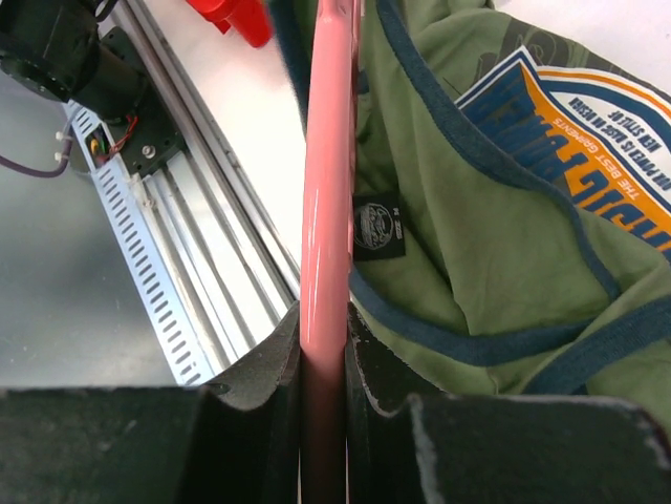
Operator: How much distance lies between the spot at 233,51 and the spot at 505,270, point to point?
A. 18 cm
B. 9 cm
C. 35 cm
D. 67 cm
Robot: C
Operator: How far off is the spot at 543,91 from whoever took this picture?
A. 14 cm
B. 26 cm
Robot: B
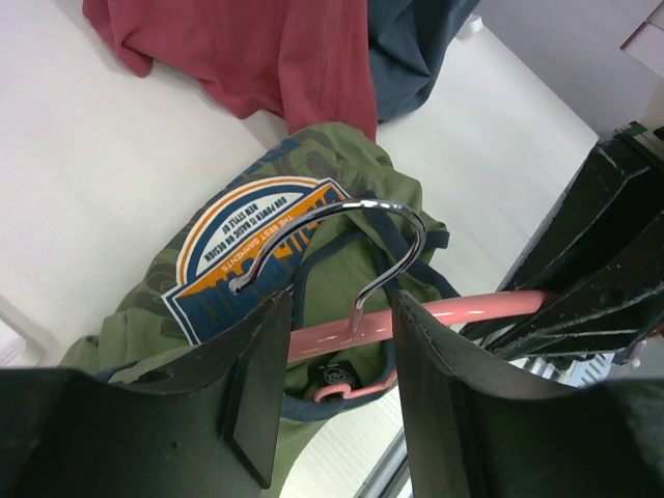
Operator: How much distance lies between the spot at 141,205 and the spot at 621,241, point to point?
A. 35 cm
B. 21 cm
Robot: A
Operator: How far off is the spot at 571,30 from whoever took this picture?
A. 17 cm
B. 31 cm
C. 57 cm
Robot: C
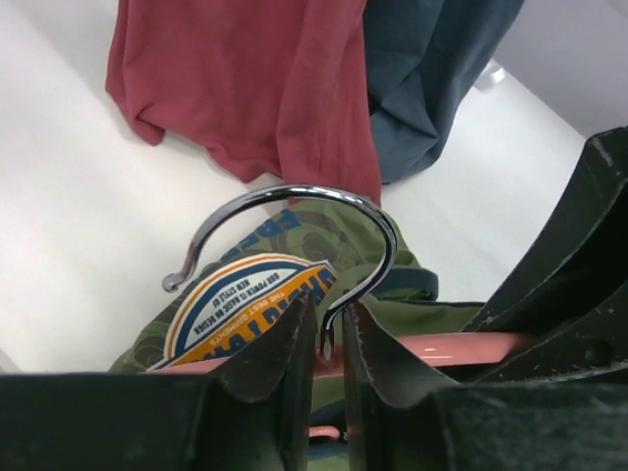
Operator: How much distance lies between the spot at 304,383 and the spot at 60,262, point to point?
A. 76 cm
B. 36 cm
Robot: B
Operator: How far off is the spot at 60,262 from whoever took this picture?
A. 39 cm
B. 12 cm
C. 22 cm
Robot: A
